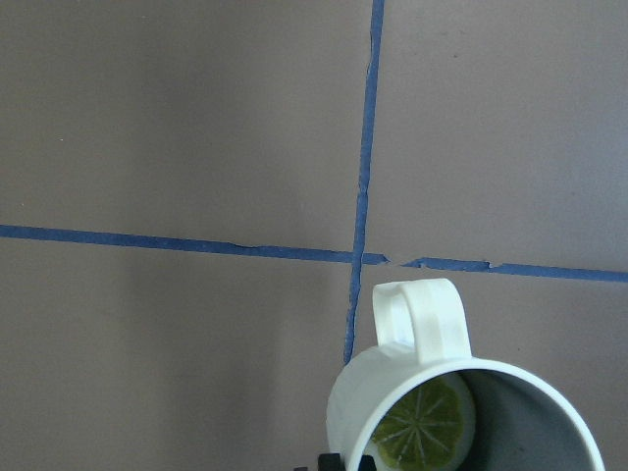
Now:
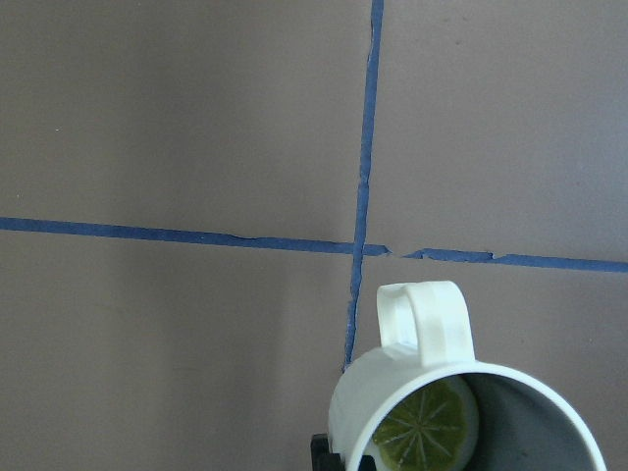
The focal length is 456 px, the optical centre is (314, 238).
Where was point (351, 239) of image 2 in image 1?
[350, 248]
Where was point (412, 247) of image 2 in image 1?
[410, 256]
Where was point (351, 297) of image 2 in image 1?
[350, 306]
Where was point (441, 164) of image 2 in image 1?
[438, 174]
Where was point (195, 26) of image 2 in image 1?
[198, 38]
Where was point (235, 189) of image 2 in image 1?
[235, 199]
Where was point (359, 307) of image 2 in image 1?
[358, 315]
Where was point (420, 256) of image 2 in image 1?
[418, 265]
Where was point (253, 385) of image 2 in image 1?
[253, 392]
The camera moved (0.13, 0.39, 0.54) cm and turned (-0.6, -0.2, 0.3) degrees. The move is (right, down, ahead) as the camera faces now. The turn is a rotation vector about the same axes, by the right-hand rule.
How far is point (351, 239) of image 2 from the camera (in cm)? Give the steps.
Match in image 1: (350, 248)
Lens distortion: small
With the camera's turn undone = (350, 248) rotated by (0.6, 0.2, -0.3) degrees = (352, 243)
Disparity in y = 243 − 239 = 4 px, too small to triangulate
Depth by eye ≈ 39.8 cm
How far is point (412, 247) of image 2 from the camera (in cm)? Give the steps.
Match in image 1: (410, 256)
Lens distortion: small
With the camera's turn undone = (410, 256) rotated by (0.6, 0.2, -0.3) degrees = (412, 251)
Disparity in y = 251 − 247 = 4 px, too small to triangulate
Depth by eye ≈ 40.4 cm
